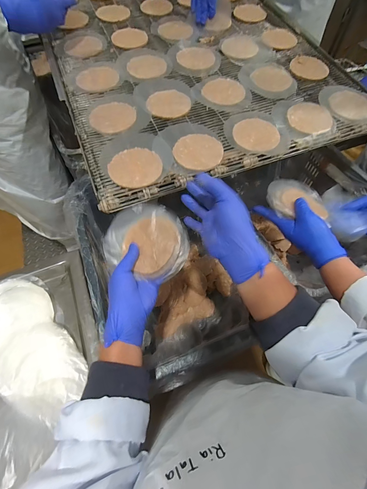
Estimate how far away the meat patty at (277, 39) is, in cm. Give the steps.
Endpoints: (261, 37), (297, 41)
Actual span ≈ 9.2 cm
Span in the image = sqrt((297 - 261)^2 + (41 - 37)^2) = 36 px
Focal length ≈ 240 px
Depth = focal length * actual span / span in the image = 240 * 9.2 / 36 = 61.3 cm
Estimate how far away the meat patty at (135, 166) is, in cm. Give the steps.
Endpoints: (107, 168), (163, 168)
Actual span ≈ 9.4 cm
Span in the image = 163 - 107 = 56 px
Depth = focal length * actual span / span in the image = 240 * 9.4 / 56 = 40.3 cm
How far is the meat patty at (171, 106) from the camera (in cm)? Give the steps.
Endpoints: (145, 104), (191, 104)
Actual span ≈ 9.2 cm
Span in the image = 191 - 145 = 46 px
Depth = focal length * actual span / span in the image = 240 * 9.2 / 46 = 48.0 cm
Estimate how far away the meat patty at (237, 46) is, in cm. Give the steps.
Endpoints: (220, 47), (259, 47)
Actual span ≈ 9.3 cm
Span in the image = 259 - 220 = 39 px
Depth = focal length * actual span / span in the image = 240 * 9.3 / 39 = 57.2 cm
